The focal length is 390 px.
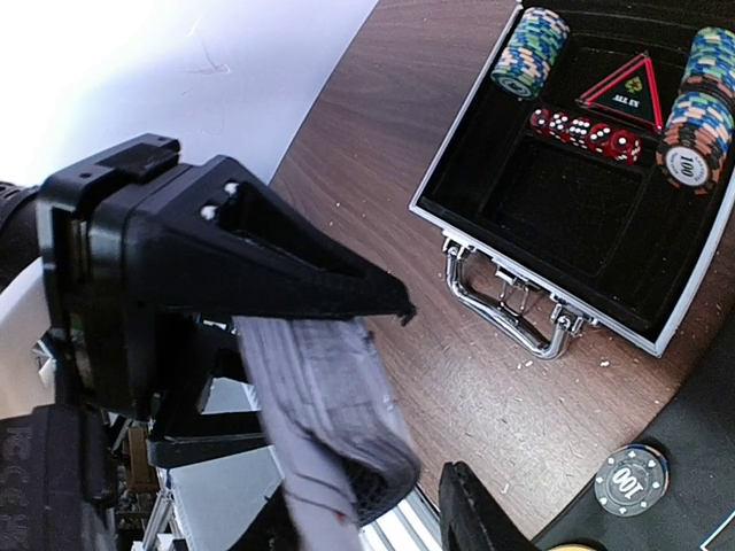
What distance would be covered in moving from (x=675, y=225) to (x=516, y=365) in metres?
0.134

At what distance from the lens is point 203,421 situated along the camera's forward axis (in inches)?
4.50

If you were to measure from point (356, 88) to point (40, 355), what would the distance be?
46.7cm

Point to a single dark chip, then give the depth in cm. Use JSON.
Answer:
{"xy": [631, 480], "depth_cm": 15.1}

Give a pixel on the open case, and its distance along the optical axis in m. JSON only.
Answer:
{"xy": [575, 207], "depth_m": 0.226}

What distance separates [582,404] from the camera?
0.198 metres

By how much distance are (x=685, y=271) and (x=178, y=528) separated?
0.829m

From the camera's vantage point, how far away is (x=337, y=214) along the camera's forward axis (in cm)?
42.3

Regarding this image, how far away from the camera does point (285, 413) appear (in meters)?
0.076

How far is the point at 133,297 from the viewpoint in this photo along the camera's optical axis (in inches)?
3.09

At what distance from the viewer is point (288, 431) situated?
0.241 ft

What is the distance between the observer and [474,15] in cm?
34.1

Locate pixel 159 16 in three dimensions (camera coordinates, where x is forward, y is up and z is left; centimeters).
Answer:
(41.7, 36.7, 30.7)

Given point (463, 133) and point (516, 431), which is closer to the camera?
point (516, 431)

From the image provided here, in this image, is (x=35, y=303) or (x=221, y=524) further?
(x=221, y=524)

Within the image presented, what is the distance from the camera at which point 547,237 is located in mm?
236

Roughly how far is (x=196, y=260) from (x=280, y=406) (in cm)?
3.7

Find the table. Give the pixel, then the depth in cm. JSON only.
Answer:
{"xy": [378, 149], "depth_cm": 39.7}

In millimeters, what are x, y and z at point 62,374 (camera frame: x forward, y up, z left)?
(80, -28, 84)
